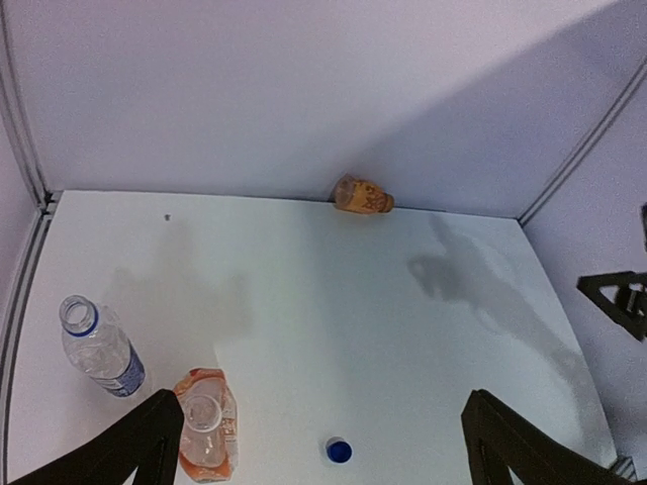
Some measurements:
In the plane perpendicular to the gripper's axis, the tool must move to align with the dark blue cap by 2.1 centimeters to the right and 33.3 centimeters down.
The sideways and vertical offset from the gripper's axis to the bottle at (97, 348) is 17.9 centimeters to the left and 8.8 centimeters down.
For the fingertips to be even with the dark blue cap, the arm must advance 17.7 centimeters.
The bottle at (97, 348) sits 22.5 centimeters from the camera.
